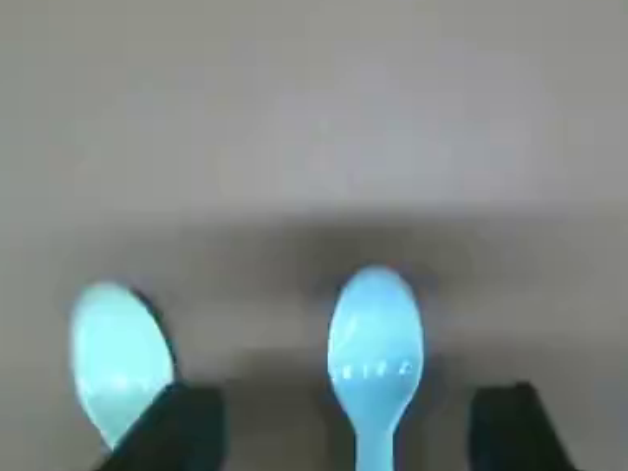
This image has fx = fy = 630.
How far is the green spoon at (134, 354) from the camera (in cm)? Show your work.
Actual span ~ 3.5 cm
Endpoints: (74, 377), (170, 341)
Span in the image = sqrt((170 - 74)**2 + (377 - 341)**2) = 103 px
Distance from the camera = focal length * actual span / span in the image = 630 * 3.5 / 103 = 21.4 cm
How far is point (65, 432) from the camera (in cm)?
21.7
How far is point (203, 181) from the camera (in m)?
0.22
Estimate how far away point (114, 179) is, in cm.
21.7
